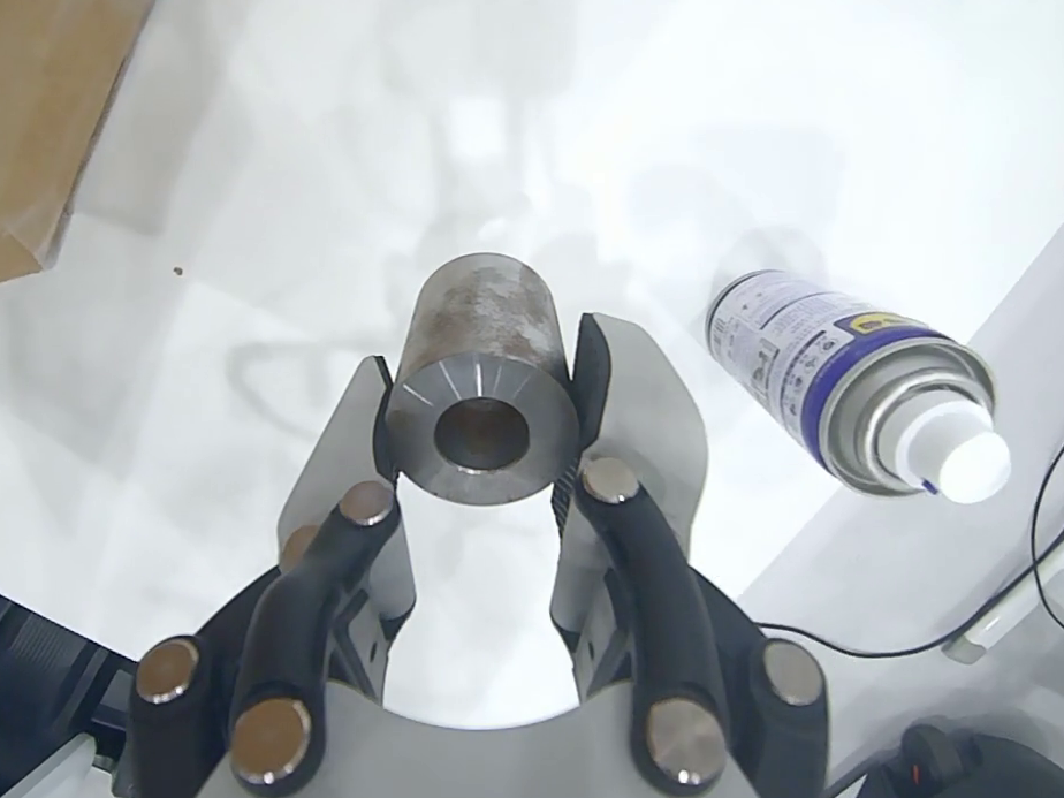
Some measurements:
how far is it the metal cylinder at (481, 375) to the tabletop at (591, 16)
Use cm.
15.4

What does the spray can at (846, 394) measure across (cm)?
4.7

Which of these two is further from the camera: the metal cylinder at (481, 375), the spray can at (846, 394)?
spray can

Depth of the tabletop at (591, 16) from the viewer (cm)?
19.1

